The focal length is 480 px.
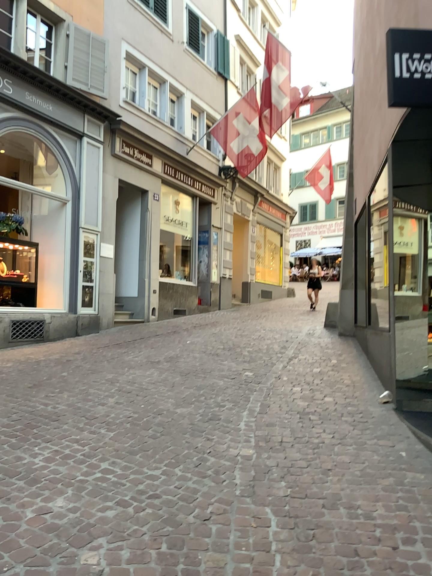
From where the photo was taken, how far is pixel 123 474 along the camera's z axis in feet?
9.36

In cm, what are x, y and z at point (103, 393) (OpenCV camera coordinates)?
(-107, 108, 461)

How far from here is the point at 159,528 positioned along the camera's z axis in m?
2.33

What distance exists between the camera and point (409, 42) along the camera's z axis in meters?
2.78

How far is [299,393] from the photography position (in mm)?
4844

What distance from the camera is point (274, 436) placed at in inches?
144

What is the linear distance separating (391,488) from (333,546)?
2.41 ft

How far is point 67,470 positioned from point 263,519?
47.1 inches

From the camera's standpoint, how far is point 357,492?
9.04ft

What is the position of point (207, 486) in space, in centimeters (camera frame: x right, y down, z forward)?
(-5, 120, 282)

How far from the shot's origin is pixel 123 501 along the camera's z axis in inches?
99.9

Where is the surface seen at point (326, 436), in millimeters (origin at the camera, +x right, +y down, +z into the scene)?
(844, 1175, 3635)

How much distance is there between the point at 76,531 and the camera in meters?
2.24

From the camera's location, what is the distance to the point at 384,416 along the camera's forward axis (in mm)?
4113
